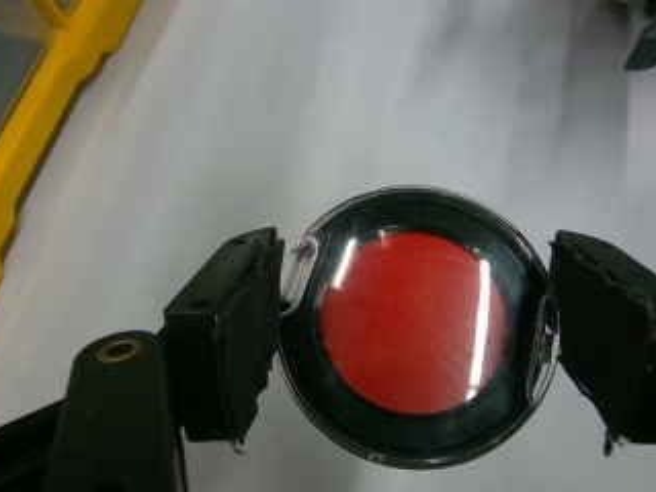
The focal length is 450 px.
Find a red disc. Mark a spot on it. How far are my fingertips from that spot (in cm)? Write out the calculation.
Where the fingertips would meet: at (411, 275), depth ≈ 11.4 cm
Red disc: at (413, 318), depth ≈ 8.4 cm
Ahead = object depth − fingertip depth = 8.4 − 11.4 = -3.0 cm
Right of the fingertips ≈ -0.2 cm
Down from the fingertips ≈ 0.6 cm
Straight-line distance = √(ahead² + right² + down²) = √((-3.0)² + (-0.2)² + 0.6²) = 3.1 cm
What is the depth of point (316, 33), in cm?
27.2
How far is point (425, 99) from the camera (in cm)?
25.8
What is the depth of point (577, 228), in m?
0.23
